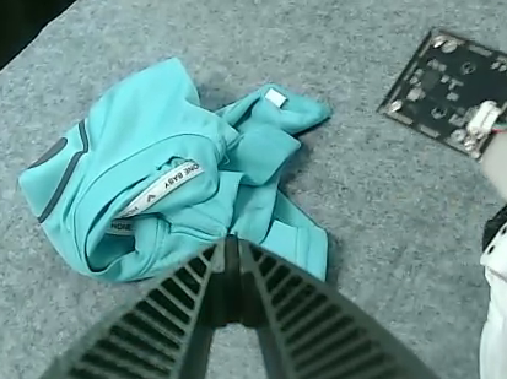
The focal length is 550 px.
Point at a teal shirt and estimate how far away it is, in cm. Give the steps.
Pixel: (128, 183)
Edge pixels: (23, 170), (282, 170)
Apparent span = 282 - 23 = 259 px
Physical span ≈ 16.1 cm
Distance from the camera = focal length × physical span / apparent span = 550 × 16.1 / 259 = 34.2 cm
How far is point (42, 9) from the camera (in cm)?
64.3
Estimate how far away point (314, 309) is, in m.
0.103
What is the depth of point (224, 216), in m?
0.320
